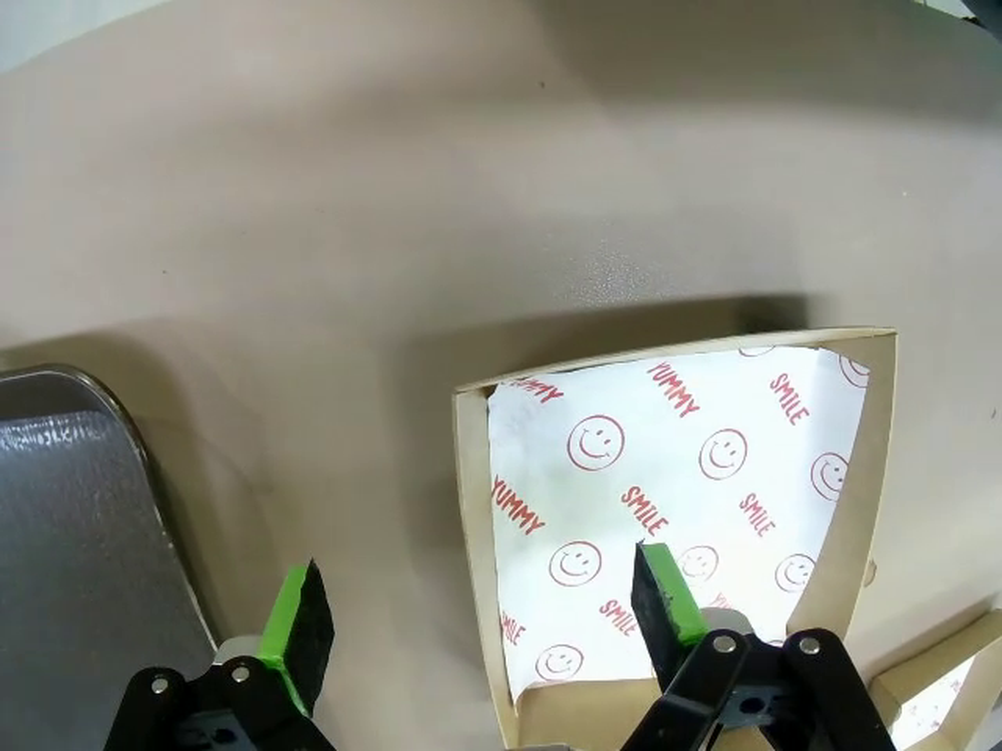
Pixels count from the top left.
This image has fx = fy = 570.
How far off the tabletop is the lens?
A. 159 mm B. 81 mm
A. 159 mm
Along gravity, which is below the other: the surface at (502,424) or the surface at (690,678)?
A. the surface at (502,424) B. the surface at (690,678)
A. the surface at (502,424)
